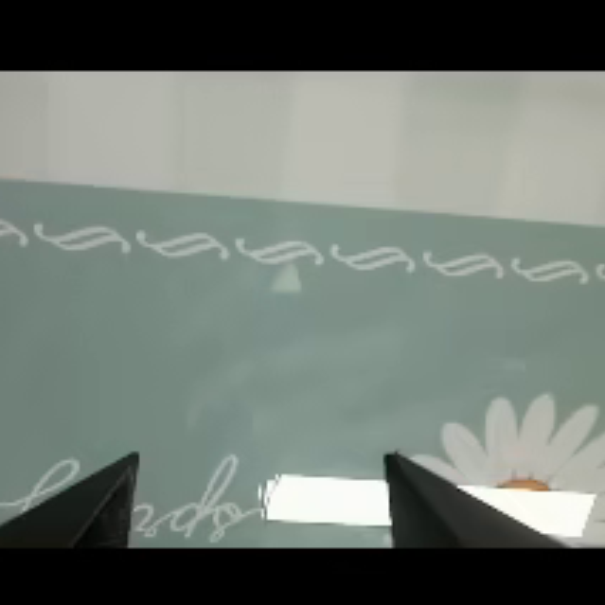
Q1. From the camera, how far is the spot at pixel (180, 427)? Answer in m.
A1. about 0.274 m

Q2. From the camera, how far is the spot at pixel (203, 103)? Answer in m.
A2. about 0.235 m

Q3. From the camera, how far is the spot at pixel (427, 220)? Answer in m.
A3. about 0.263 m

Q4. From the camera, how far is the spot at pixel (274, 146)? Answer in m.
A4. about 0.244 m

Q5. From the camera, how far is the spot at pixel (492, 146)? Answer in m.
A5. about 0.258 m

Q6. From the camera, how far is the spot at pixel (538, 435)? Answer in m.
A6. about 0.298 m

